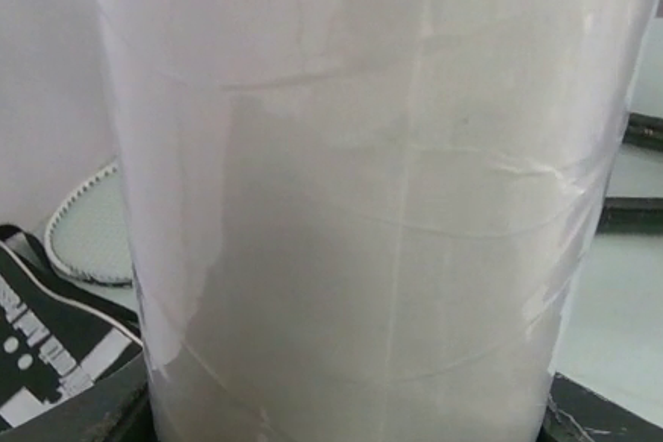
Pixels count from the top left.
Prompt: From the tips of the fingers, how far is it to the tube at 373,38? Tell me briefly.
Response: Looks like 4.0in.

